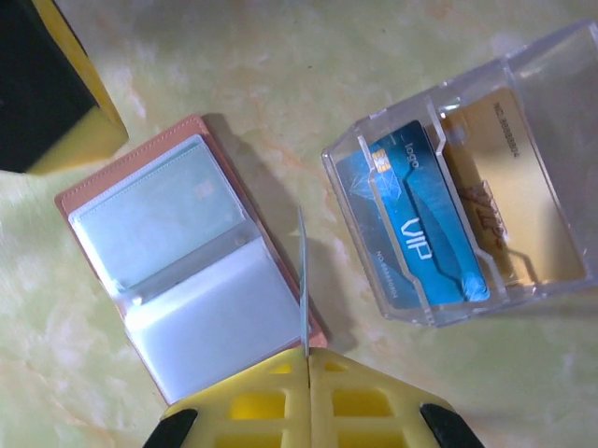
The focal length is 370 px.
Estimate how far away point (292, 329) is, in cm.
20.7
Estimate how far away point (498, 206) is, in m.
0.165
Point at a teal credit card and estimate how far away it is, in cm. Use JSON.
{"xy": [439, 256], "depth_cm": 17.5}
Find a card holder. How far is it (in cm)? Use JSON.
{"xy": [169, 231], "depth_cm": 21.1}
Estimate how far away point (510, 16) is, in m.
0.206
